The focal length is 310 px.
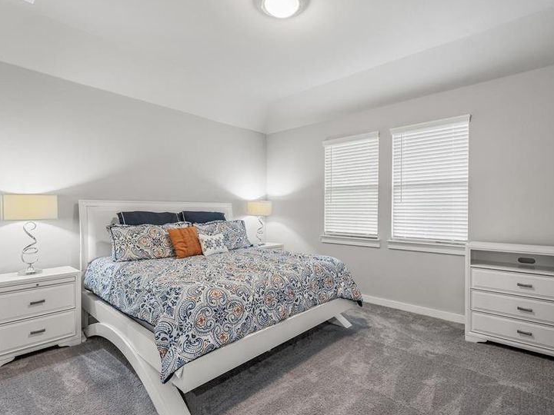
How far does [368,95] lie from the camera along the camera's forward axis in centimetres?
372

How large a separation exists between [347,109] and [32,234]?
365 cm

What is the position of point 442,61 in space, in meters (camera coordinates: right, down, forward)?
(1.62, -1.43, 3.03)

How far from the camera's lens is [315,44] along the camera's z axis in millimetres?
3006

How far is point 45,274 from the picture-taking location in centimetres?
264

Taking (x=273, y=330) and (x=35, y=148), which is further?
(x=35, y=148)

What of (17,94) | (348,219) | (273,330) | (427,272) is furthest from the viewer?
(348,219)

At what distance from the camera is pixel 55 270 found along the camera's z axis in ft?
9.26

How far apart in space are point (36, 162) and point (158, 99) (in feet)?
4.78

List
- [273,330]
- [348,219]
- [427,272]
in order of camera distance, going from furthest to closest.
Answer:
[348,219] → [427,272] → [273,330]

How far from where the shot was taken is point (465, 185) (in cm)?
317

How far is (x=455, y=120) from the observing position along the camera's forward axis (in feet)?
10.4

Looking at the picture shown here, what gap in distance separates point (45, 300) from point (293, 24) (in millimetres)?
3075

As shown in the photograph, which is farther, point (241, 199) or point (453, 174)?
point (241, 199)

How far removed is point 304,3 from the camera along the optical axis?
237cm

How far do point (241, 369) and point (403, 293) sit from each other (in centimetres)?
216

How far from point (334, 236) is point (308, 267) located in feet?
5.55

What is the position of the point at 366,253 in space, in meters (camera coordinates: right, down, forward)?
(1.13, 0.58, 3.94)

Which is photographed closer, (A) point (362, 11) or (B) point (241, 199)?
(A) point (362, 11)

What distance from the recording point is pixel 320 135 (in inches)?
173

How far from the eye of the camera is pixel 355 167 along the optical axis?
4032mm

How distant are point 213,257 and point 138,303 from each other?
39.8 inches

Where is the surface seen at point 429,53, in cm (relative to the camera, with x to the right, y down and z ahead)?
(150, -151, 303)
